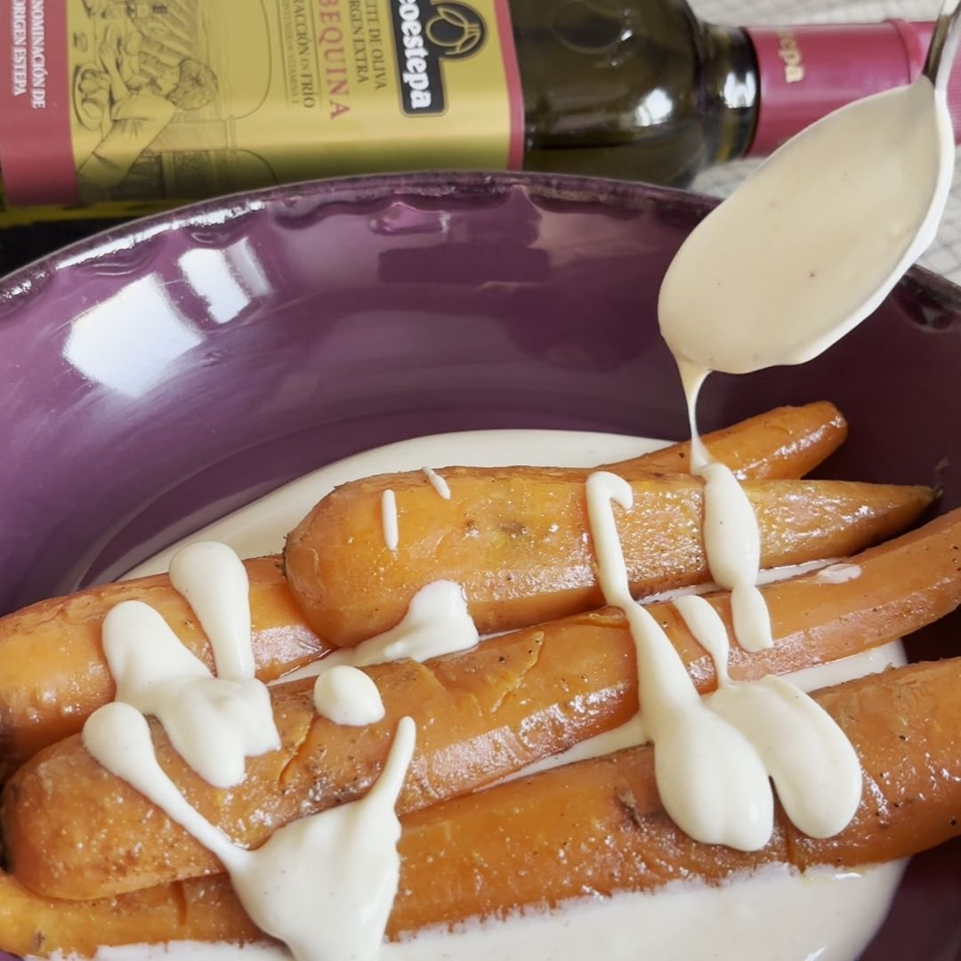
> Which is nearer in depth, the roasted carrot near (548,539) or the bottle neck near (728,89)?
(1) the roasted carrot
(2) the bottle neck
(1)
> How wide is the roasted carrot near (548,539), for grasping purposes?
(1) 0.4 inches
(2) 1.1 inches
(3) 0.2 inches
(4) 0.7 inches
(2)
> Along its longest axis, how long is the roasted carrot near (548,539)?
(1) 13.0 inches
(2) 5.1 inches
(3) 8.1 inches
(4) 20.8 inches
(2)
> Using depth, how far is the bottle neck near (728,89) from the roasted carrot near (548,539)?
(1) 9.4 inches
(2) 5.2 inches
(2)
